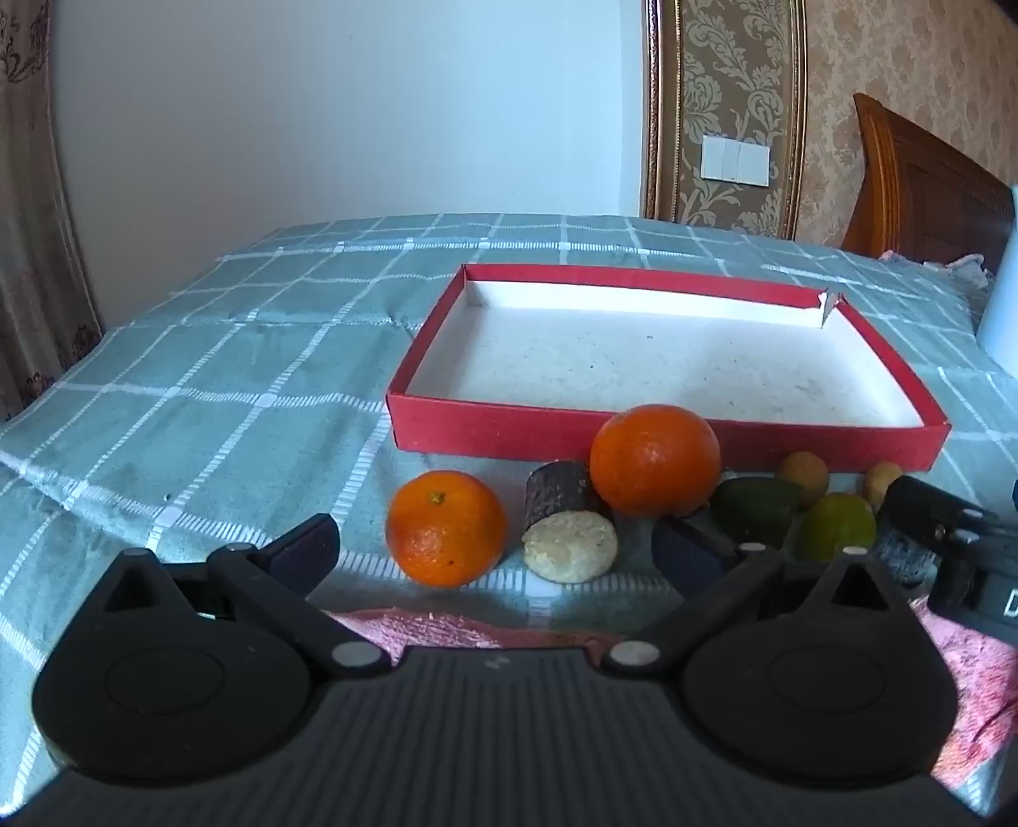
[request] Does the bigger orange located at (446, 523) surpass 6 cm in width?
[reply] No
